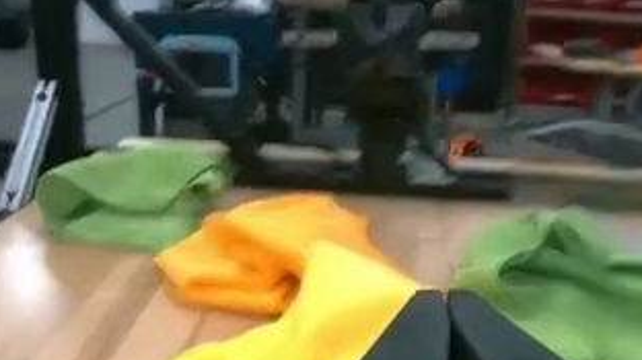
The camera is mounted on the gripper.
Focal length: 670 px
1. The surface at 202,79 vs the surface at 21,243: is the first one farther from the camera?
Yes.
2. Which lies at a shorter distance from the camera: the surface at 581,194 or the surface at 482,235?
The surface at 482,235.
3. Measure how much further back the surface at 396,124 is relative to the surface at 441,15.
0.160 m.
